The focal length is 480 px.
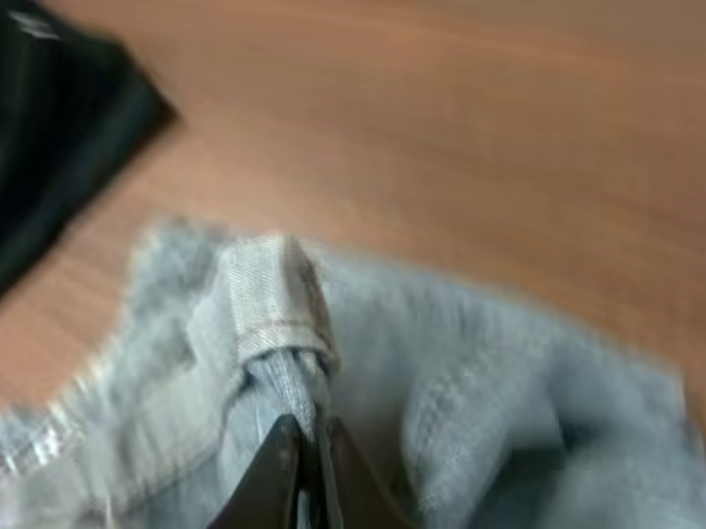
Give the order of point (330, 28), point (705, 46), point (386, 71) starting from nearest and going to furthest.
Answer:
point (705, 46) < point (386, 71) < point (330, 28)

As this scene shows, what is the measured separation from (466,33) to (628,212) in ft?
0.48

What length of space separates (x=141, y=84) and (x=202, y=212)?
11.6 cm

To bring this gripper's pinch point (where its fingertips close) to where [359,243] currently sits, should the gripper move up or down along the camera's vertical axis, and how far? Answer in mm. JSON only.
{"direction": "up", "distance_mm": 46}

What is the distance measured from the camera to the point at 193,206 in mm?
293

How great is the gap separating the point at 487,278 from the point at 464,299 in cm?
2.3

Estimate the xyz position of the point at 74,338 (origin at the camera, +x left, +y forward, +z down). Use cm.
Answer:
(16.8, 27.6, 4.5)

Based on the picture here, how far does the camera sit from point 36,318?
0.29 metres

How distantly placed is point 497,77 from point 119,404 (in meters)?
0.27

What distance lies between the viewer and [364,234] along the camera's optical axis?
25.9 cm

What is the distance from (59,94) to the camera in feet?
1.00

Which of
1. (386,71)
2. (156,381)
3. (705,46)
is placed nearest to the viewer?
(156,381)

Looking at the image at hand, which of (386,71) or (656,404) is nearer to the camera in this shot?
(656,404)

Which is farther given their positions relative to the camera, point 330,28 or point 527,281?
point 330,28

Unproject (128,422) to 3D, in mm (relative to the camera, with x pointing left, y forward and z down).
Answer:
(102, 209, 72)

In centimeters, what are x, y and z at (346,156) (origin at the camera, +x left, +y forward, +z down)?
(0.4, 28.1, -6.4)

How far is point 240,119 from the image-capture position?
31.1 centimetres

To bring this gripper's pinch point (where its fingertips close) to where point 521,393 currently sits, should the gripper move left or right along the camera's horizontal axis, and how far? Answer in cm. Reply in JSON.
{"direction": "right", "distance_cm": 7.3}

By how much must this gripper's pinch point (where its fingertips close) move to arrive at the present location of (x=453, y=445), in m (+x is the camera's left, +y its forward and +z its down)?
(-0.045, 0.088, 0.034)

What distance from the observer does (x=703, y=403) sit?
19.8 cm

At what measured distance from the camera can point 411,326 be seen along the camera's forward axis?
0.696 feet

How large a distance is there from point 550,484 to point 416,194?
14.8 cm

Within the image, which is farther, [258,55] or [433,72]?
[258,55]

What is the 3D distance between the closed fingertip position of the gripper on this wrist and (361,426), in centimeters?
10.6

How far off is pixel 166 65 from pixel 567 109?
0.28 metres

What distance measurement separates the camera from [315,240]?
26.4 cm

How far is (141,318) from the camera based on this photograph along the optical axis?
0.23 metres
